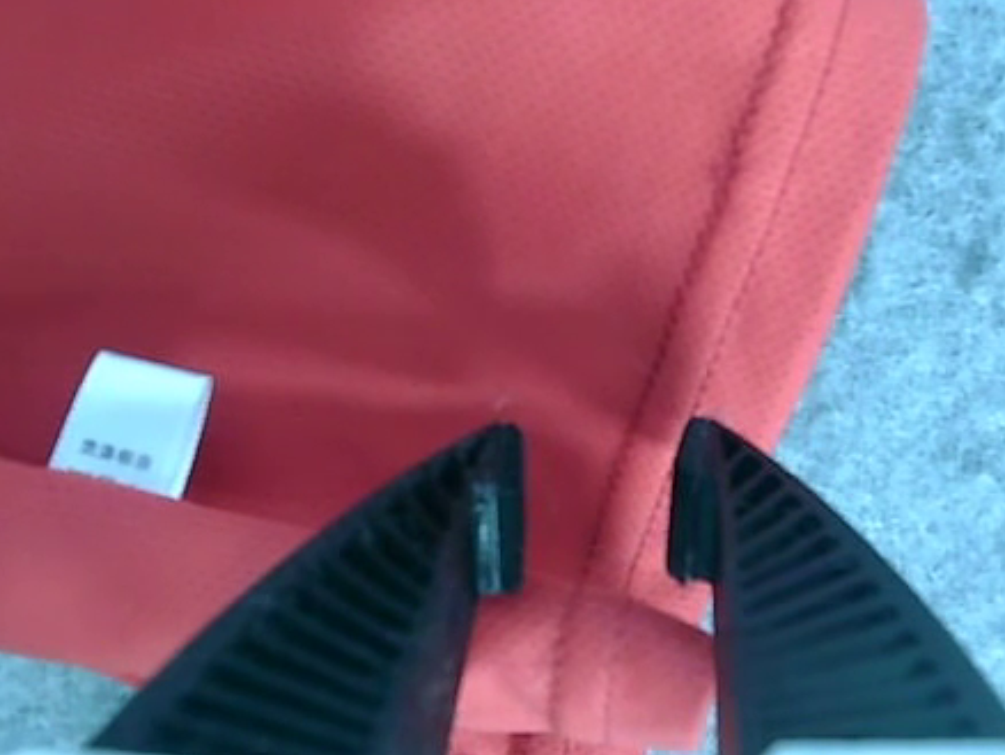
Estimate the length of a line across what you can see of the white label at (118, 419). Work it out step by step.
Real size ≈ 1.7 cm
Endpoints: (68, 407), (200, 439)
Size in pixels = √((200 - 68)² + (439 - 407)²) = 136 px
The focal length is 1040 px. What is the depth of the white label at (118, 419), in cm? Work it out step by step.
Distance = focal length · real size / size in pixels = 1040 · 1.7 / 136 = 13.0 cm
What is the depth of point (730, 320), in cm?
13.3
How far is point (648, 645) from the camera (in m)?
0.126
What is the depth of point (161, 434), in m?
0.133
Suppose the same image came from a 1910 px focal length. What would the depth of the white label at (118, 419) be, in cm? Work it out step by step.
Distance = focal length · real size / size in pixels = 1910 · 1.7 / 136 = 23.9 cm
